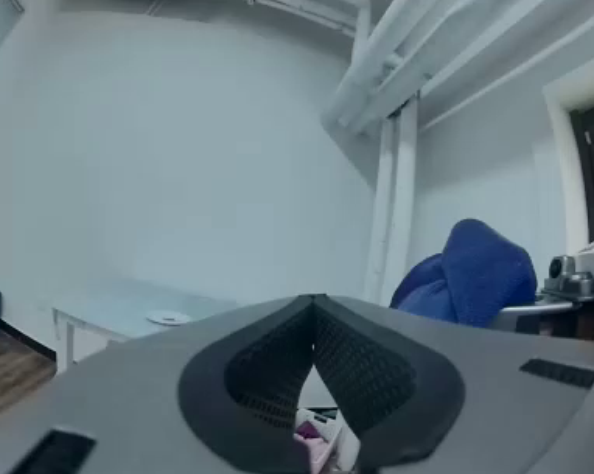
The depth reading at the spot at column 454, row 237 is 0.2 m.
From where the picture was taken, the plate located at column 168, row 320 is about 0.9 m away.
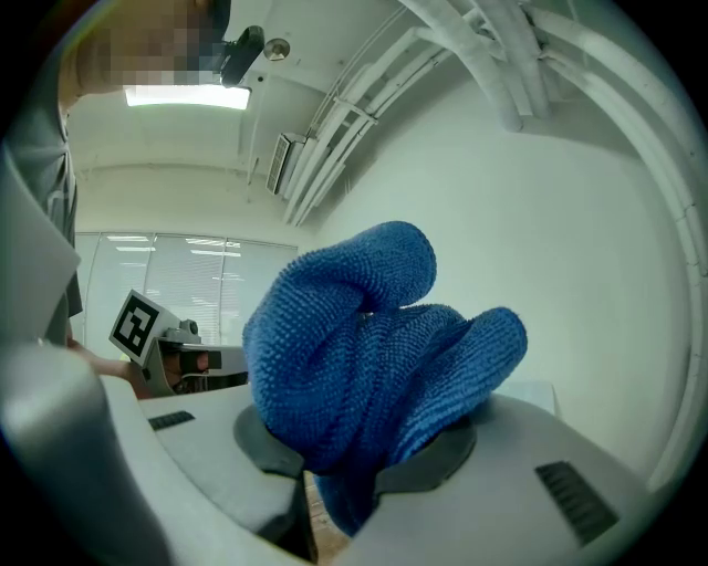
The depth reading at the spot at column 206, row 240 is 1.8 m.
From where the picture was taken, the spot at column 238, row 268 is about 2.1 m away.
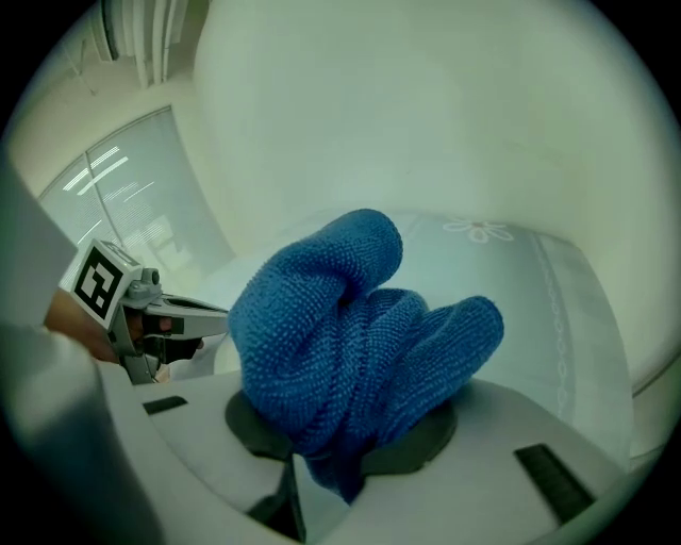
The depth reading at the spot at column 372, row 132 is 0.4 m.
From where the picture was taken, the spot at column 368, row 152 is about 0.4 m away.
